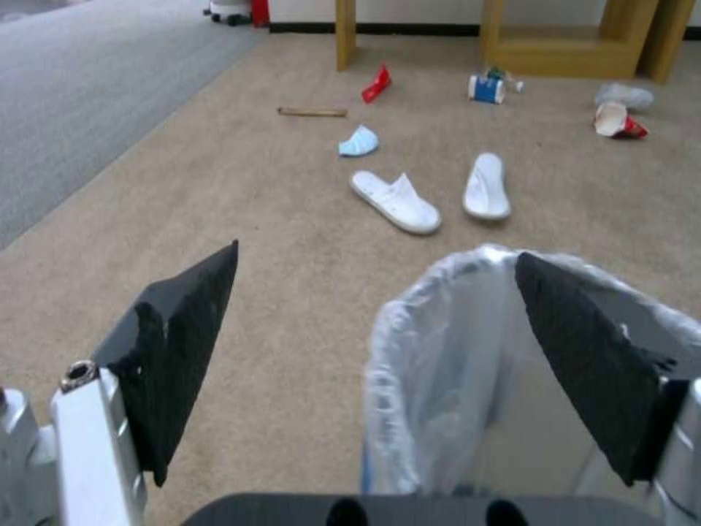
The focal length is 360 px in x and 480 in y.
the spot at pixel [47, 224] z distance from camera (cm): 85.7
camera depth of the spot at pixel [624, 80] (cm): 140.3
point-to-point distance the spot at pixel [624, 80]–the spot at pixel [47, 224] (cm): 197.4
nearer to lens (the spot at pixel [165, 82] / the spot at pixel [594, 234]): spot at pixel [594, 234]
